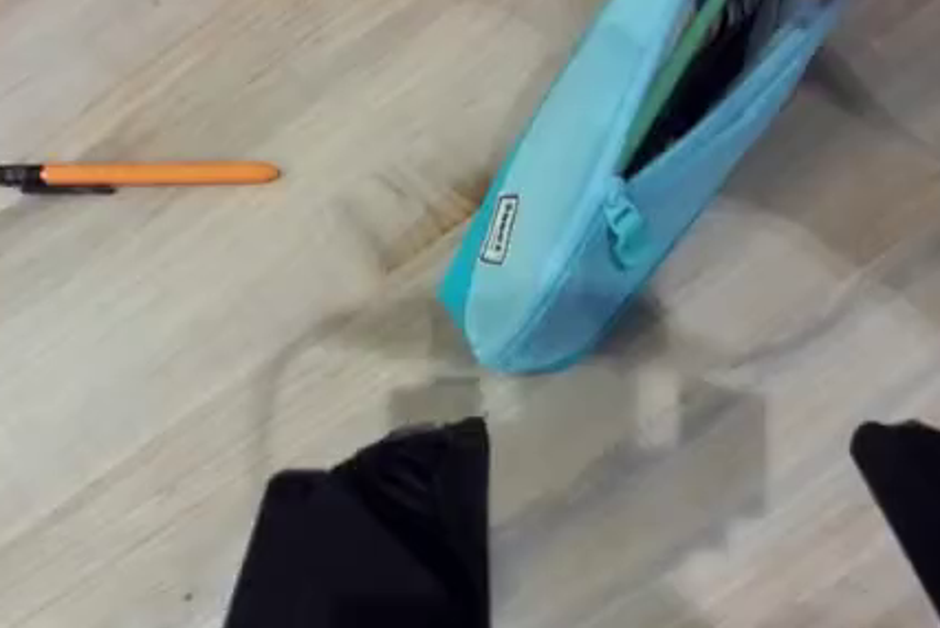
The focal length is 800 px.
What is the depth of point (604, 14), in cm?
33.6
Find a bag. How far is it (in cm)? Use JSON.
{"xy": [608, 183], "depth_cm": 31.4}
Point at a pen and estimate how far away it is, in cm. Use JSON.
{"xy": [40, 177], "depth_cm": 39.2}
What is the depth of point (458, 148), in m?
0.41
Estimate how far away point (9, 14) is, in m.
0.40
